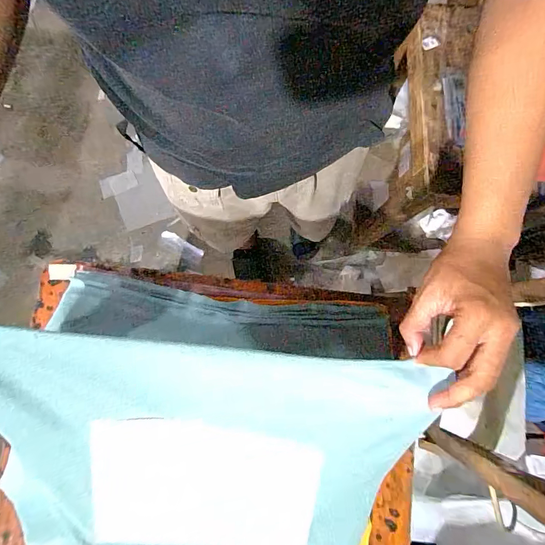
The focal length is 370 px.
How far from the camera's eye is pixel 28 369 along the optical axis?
0.391m

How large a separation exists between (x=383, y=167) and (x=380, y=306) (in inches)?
30.88

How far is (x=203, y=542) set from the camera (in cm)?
51.6

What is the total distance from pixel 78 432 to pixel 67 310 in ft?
0.578

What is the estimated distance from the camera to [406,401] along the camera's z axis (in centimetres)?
40.5

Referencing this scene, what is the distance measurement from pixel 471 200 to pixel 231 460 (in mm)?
413

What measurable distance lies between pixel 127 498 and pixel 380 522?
363 mm

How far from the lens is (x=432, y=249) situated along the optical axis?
1.171 meters

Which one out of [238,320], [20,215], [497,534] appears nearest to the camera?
[238,320]

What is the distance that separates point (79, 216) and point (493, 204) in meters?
1.458

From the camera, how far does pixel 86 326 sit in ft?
1.743

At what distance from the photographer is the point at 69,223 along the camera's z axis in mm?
1403

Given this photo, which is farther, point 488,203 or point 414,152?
point 414,152

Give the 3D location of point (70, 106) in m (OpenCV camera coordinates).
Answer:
(-0.811, -0.683, 1.437)

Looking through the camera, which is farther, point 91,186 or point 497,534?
point 91,186

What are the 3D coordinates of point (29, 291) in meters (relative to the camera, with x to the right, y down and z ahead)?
(-0.822, 0.048, 1.302)

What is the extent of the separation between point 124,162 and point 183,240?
0.405m

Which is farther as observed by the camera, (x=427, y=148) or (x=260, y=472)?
(x=427, y=148)

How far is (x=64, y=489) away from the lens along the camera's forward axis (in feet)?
1.568

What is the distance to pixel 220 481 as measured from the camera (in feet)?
1.624

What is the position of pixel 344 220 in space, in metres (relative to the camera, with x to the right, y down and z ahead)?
(0.269, -0.203, 1.310)

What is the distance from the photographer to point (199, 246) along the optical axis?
1.407 meters

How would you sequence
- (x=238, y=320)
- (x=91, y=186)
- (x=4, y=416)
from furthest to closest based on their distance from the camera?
1. (x=91, y=186)
2. (x=238, y=320)
3. (x=4, y=416)
